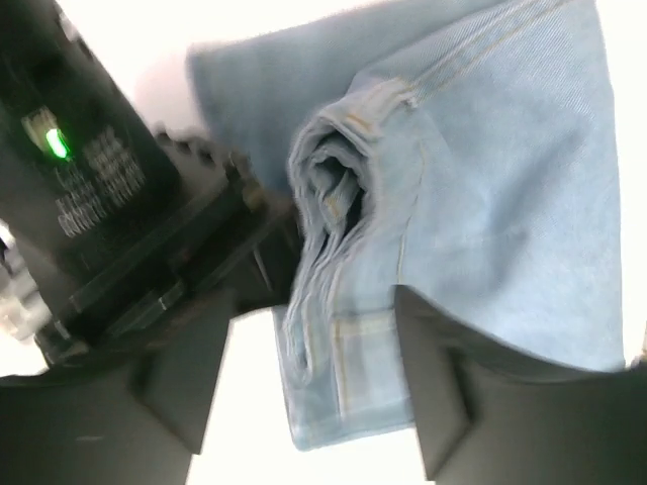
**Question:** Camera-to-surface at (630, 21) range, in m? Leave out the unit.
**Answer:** 0.209

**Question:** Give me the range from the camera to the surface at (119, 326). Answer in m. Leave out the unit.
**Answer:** 0.132

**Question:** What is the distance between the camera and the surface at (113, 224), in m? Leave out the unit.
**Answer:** 0.128

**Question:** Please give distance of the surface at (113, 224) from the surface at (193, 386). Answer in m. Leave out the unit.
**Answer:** 0.060

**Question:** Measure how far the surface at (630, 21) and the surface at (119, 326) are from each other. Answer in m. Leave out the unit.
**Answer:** 0.284

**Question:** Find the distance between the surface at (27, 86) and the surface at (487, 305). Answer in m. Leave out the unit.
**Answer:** 0.224

